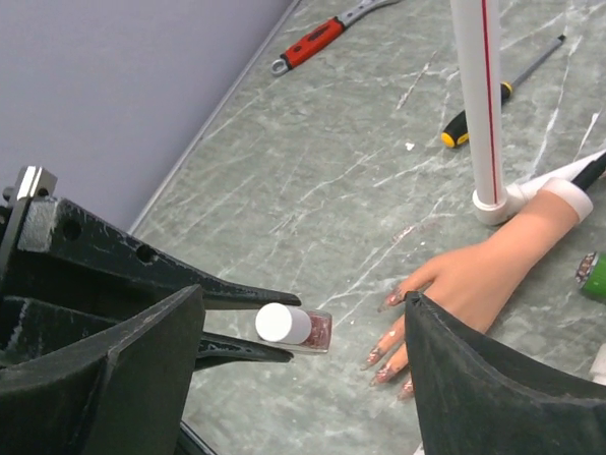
Operator: In 'the screwdriver at 455,134 is ___ the camera than the white pipe at 485,89', which phrase, closer to or farther from, would make the sentence wrong?
Robot: Closer to.
Operator: If the image were flipped vertically, which would be further left, the screwdriver at 455,134 or the bottle at 293,328?
Robot: The bottle.
Operator: If the camera's view of one object were obstructed by the other after lining them up, which would be doing the obstructing, the white pipe at 485,89 or the screwdriver at 455,134?
Robot: The white pipe.
Operator: To guide a person at the camera from the white pipe at 485,89 to the bottle at 293,328, do I say go left or right?
Robot: Left.
